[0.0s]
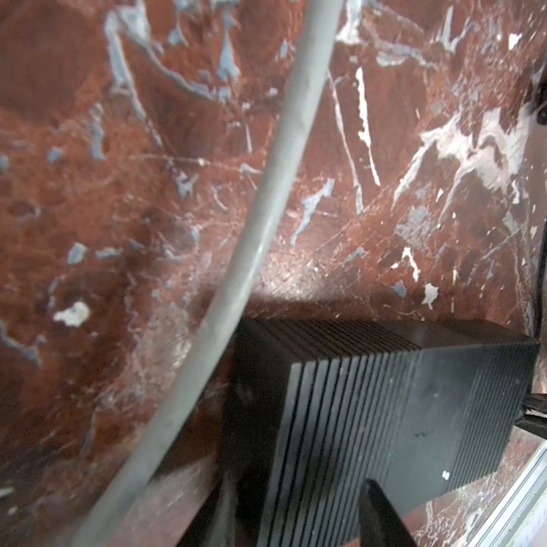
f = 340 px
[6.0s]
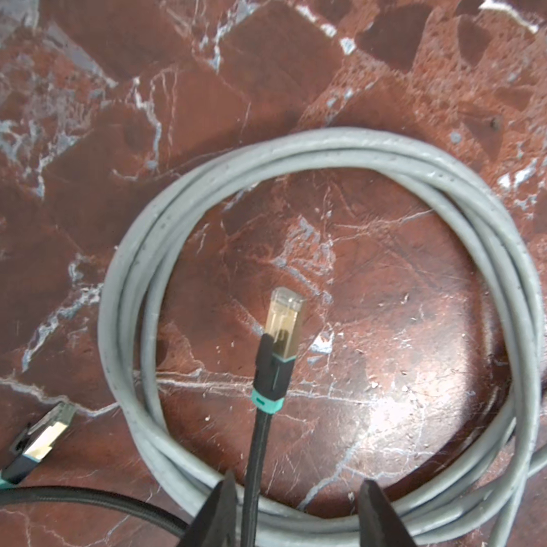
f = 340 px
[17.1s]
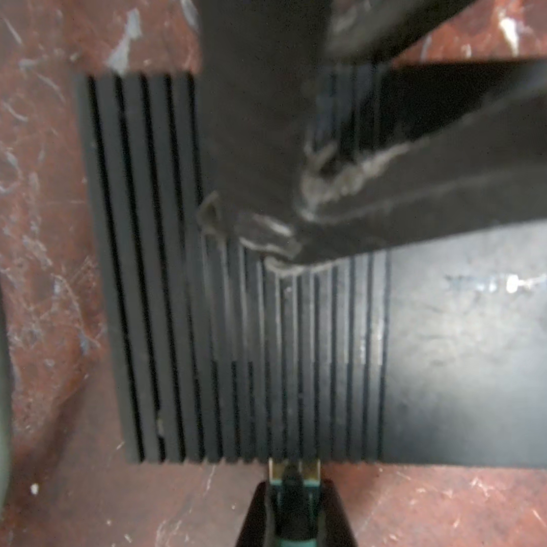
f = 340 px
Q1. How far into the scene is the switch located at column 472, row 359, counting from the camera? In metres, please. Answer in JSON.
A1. {"answer_m": 0.060}

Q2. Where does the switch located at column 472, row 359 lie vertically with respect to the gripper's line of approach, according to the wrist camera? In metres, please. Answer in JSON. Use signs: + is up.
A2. {"up_m": 0.053}

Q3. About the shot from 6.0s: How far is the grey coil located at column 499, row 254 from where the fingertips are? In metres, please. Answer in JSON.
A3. {"answer_m": 0.124}

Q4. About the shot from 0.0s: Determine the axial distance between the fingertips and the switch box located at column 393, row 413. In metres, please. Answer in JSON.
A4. {"answer_m": 0.020}

